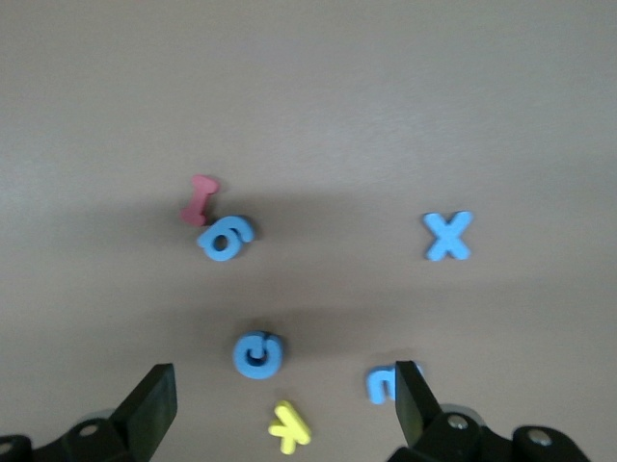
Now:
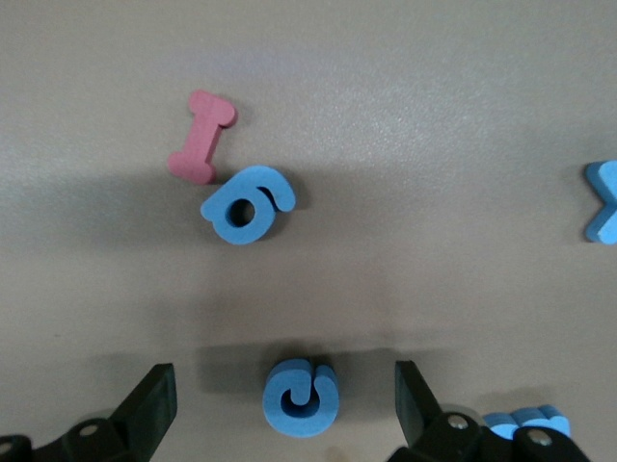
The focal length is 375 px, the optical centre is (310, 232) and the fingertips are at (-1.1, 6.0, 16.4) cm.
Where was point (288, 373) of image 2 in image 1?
[249, 338]
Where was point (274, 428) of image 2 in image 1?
[240, 373]
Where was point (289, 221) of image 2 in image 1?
[250, 247]
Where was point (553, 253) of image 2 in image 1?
[407, 265]
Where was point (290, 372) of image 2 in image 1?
[251, 338]
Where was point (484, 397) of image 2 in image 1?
[372, 355]
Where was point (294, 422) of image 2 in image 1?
[253, 369]
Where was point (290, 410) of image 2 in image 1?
[250, 361]
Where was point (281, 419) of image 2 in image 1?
[245, 367]
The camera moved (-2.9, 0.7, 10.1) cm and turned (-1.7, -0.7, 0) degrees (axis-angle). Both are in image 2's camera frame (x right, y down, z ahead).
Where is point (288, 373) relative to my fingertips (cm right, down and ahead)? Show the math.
Same point in image 1: (249, 338)
Lens distortion: small
Without the rotation = (249, 338) rotated by (1.7, 0.7, 0) degrees = (254, 326)
Disparity in y = 326 - 373 = -47 px
Pixels from centre = 326 - 232 = 94 px
Depth = (focal length * move down - pixels from centre * move ahead) / disparity = (375 * 0.7 - 94 * 10.1) / (-47) = (262.5 - 949.4) / (-47) = -686.9 / (-47) = 14.6 cm
Right of the camera = (x - centre x) * depth / focal length = (288 - 310) * 14.6 / 375 = -0.9 cm
Down from the camera = (y - centre y) * depth / focal length = (373 - 232) * 14.6 / 375 = 5.5 cm
From the fingertips = (right, down, depth) - fingertips = (-0.9, 5.5, 14.6) - (-1.1, 6.0, 16.4) = (0.2, -0.5, -1.8) cm
Is that point where the fingertips would close? yes
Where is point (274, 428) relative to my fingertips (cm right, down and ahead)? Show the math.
Same point in image 1: (240, 373)
Lens distortion: small
Without the rotation = (240, 373) rotated by (1.7, 0.7, 0) degrees = (245, 360)
Disparity in y = 360 - 428 = -68 px
Pixels from centre = 360 - 232 = 128 px
Depth = (focal length * move down - pixels from centre * move ahead) / disparity = (375 * 0.7 - 128 * 10.1) / (-68) = (262.5 - 1292.8) / (-68) = -1030.3 / (-68) = 15.2 cm
Right of the camera = (x - centre x) * depth / focal length = (274 - 310) * 15.2 / 375 = -1.5 cm
Down from the camera = (y - centre y) * depth / focal length = (428 - 232) * 15.2 / 375 = 7.9 cm
From the fingertips = (right, down, depth) - fingertips = (-1.5, 7.9, 15.2) - (-1.1, 6.0, 16.4) = (-0.4, 1.9, -1.2) cm
Is that point where the fingertips would close? no
